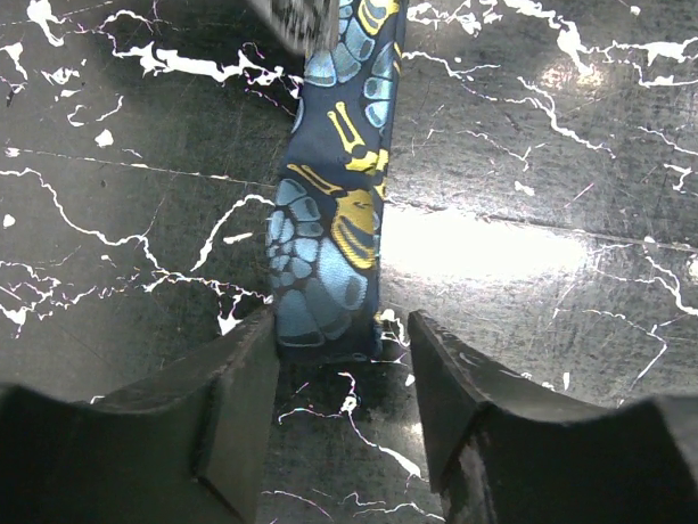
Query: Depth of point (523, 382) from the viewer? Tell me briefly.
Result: That's 3.5 inches.
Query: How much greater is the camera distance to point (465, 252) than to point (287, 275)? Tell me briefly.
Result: It's 1.9 inches deeper.
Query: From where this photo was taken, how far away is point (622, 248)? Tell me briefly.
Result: Roughly 6.9 inches from the viewpoint.
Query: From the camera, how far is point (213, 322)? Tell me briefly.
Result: 6.8 inches.
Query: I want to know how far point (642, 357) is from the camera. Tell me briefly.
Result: The camera is 6.9 inches from point (642, 357).
